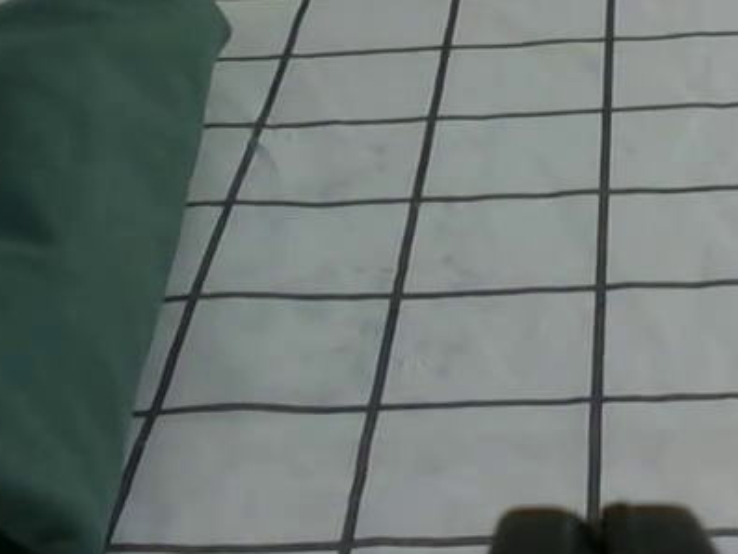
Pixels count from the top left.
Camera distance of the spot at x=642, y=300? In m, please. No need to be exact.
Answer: around 0.38 metres
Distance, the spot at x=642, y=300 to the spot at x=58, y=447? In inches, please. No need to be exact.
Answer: around 5 inches
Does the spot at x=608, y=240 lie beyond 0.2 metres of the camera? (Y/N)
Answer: Y
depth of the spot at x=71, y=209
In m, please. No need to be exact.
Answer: around 0.37 metres
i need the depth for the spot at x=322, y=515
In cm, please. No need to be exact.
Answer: around 34 centimetres
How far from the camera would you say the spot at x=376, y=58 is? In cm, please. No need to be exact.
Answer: around 49 centimetres
